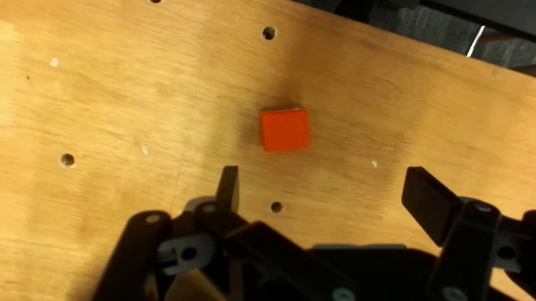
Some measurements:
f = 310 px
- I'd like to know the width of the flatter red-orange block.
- Something like 0.033m.
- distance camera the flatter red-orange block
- Close to 0.215m.
